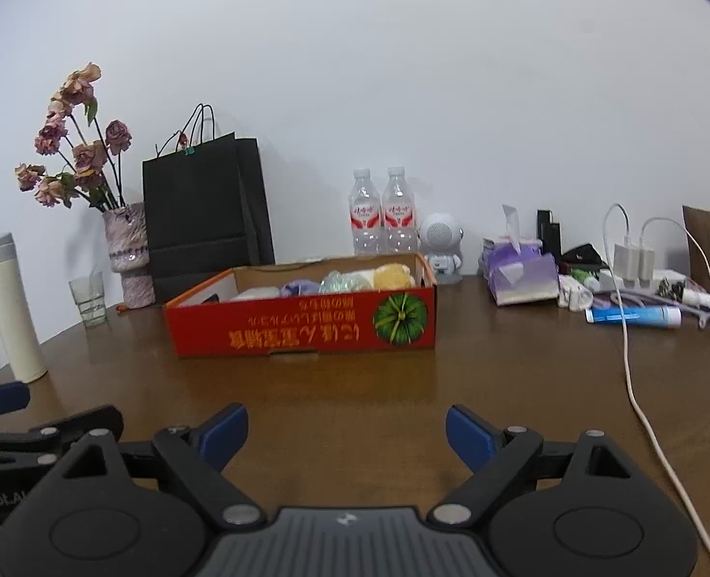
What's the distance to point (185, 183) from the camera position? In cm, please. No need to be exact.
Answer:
64 centimeters
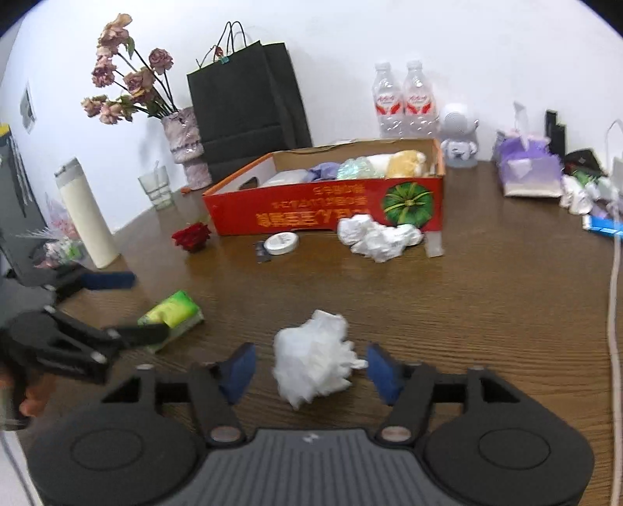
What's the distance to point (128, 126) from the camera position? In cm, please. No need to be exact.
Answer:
84 centimeters
